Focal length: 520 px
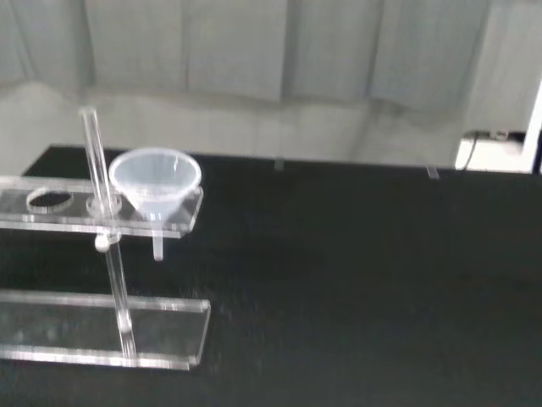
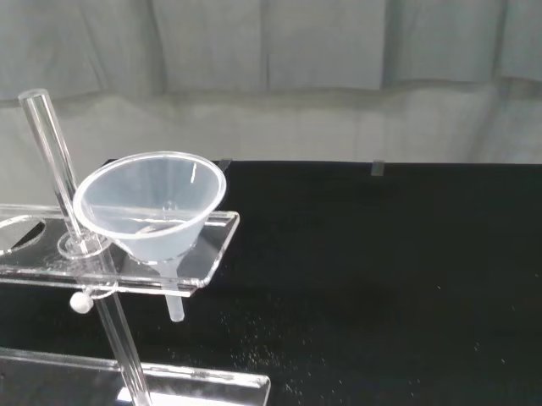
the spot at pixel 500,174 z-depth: 73 cm
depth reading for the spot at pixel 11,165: 143 cm
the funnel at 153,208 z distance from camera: 35 cm
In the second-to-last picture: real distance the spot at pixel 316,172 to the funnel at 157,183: 50 cm
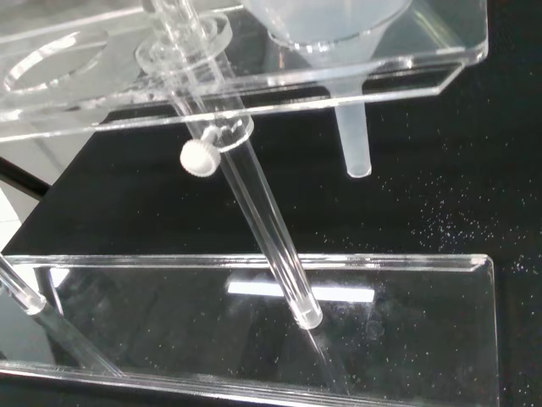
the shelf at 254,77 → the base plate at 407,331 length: 18 cm
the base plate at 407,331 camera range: 28 cm
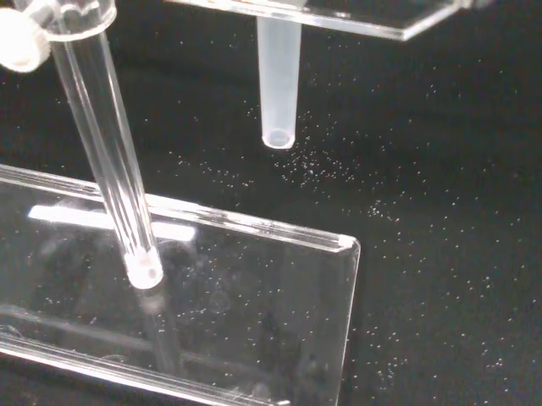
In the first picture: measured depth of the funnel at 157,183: 55 cm
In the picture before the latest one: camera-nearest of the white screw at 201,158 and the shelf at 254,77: the shelf
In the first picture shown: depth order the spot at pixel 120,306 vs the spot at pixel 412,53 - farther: the spot at pixel 412,53
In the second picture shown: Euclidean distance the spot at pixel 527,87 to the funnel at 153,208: 94 cm
